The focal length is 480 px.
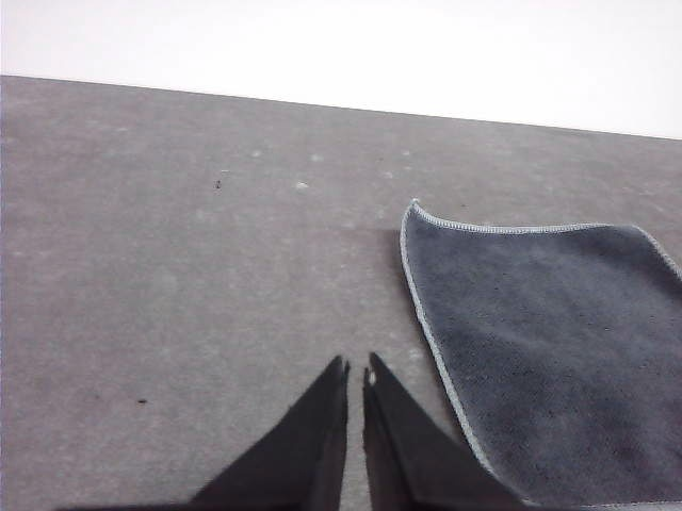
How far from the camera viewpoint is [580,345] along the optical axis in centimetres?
31.8

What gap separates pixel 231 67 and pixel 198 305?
462 mm

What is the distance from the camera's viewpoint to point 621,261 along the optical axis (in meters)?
0.43

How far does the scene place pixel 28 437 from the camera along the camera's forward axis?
22.0 centimetres

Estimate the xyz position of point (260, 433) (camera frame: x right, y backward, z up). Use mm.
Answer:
(-46, -237, -88)

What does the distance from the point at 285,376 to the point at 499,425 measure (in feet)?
0.38

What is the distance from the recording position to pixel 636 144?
754mm

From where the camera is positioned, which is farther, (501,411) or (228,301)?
(228,301)

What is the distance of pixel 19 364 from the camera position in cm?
25.2

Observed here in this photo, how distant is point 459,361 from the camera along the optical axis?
29.1cm

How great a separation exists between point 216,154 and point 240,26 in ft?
0.75

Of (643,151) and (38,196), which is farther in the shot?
(643,151)

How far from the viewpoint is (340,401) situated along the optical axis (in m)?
0.10

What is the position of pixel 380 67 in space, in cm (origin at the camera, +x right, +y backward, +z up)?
(3.7, -68.8, 26.6)

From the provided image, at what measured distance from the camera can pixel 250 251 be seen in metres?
0.37

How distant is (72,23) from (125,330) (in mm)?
517

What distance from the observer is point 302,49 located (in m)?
0.66

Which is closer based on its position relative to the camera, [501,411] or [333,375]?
[333,375]

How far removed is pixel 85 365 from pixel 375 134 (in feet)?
1.53

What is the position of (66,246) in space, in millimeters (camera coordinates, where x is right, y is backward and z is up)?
(-202, -342, 6)

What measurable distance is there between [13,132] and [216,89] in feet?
0.88

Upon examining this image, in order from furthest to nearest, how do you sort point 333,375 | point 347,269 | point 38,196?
1. point 38,196
2. point 347,269
3. point 333,375

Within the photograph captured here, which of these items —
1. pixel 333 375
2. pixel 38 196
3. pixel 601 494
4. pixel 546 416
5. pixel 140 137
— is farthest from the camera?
pixel 140 137
